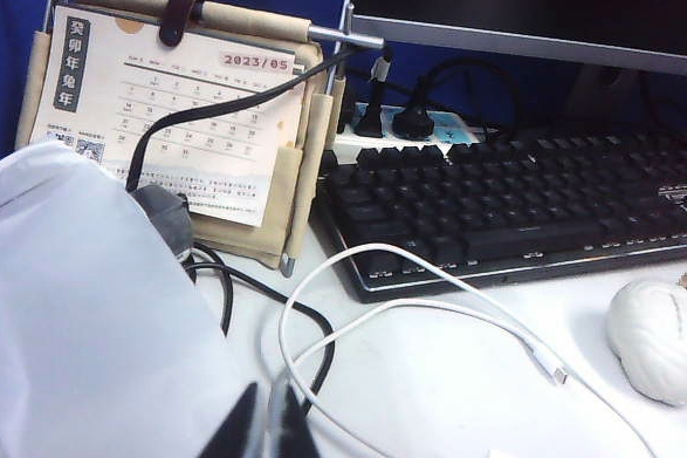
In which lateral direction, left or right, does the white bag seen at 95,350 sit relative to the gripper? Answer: Left.
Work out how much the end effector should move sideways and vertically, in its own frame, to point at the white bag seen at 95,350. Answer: Left by 8.6 cm, down by 9.0 cm.
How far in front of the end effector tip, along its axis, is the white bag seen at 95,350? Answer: Approx. 9.4 cm.
